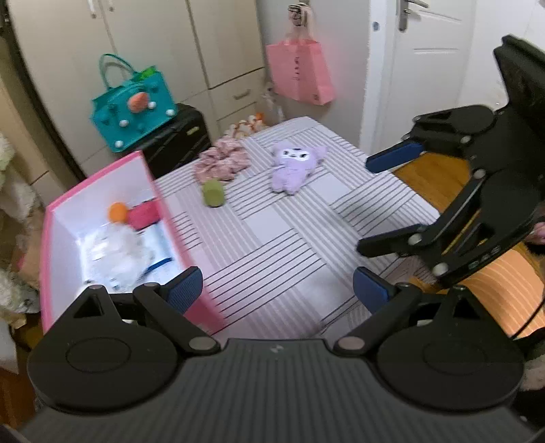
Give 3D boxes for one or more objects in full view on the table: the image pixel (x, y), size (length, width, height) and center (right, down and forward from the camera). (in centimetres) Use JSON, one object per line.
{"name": "green cylinder", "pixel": [212, 189], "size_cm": [3.4, 3.2, 3.4], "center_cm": [-9.4, -4.4, 41.1]}
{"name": "purple plush toy", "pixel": [293, 164], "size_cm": [14.3, 9.1, 3.6], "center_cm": [4.6, -10.6, 44.0]}

